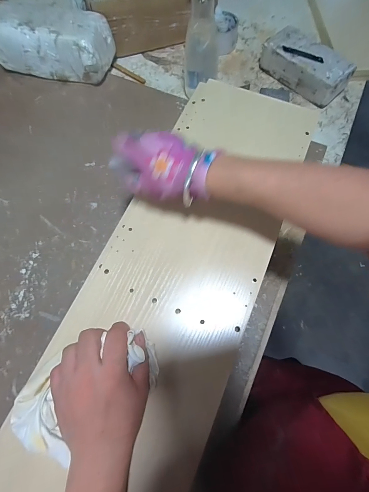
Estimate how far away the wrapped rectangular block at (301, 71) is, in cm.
63.7
